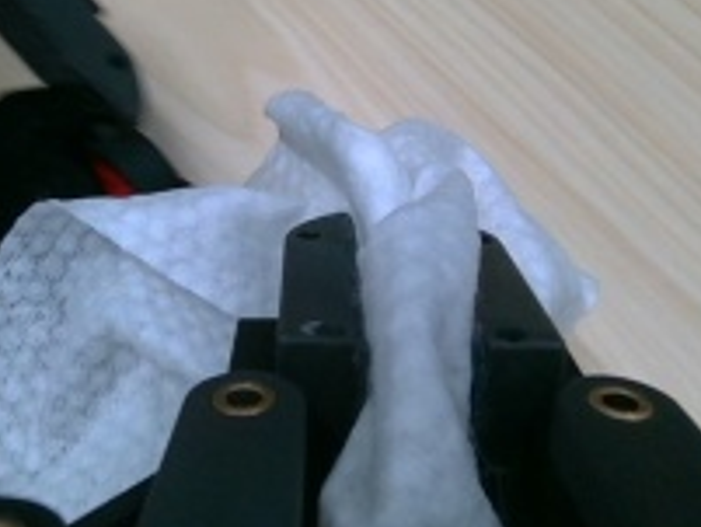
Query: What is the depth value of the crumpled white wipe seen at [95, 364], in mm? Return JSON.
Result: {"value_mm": 84}
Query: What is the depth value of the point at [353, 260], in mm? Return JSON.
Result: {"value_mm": 85}
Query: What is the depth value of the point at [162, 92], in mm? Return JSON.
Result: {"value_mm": 178}
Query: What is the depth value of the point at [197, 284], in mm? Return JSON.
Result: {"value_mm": 89}
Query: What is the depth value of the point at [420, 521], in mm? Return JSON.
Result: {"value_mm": 67}
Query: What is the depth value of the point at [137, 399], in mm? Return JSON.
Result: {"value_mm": 85}
